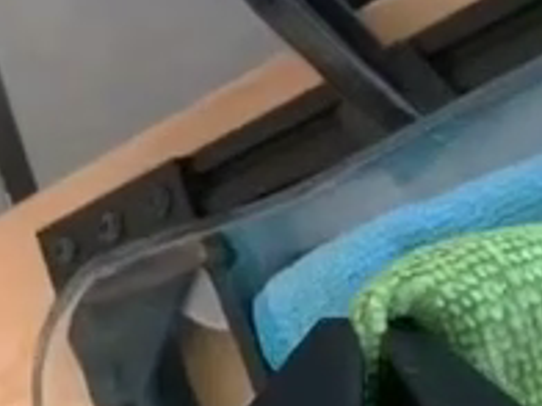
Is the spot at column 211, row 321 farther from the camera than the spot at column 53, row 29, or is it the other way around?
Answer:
the spot at column 53, row 29
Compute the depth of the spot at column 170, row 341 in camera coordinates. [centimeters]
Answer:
approximately 26.4 cm
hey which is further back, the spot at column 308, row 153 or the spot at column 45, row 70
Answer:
the spot at column 45, row 70
